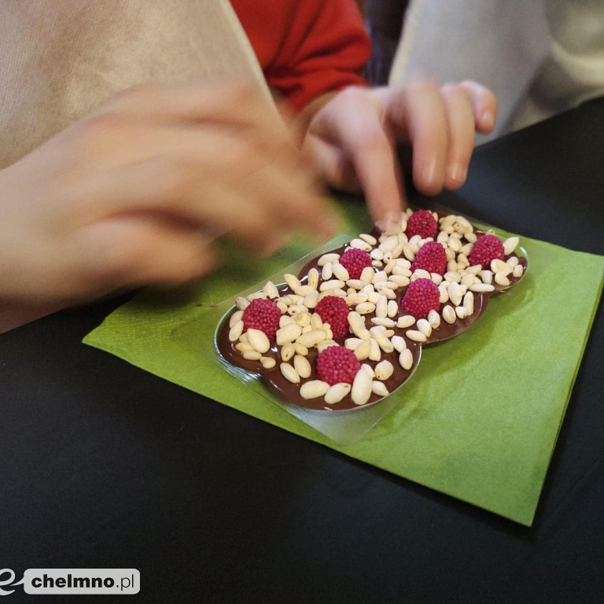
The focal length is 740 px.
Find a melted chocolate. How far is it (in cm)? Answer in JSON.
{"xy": [390, 357], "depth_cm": 28.2}
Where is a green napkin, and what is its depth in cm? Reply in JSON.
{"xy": [450, 393], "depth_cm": 27.0}
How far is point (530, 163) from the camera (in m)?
0.423
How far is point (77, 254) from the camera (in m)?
0.244
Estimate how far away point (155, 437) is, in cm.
24.6
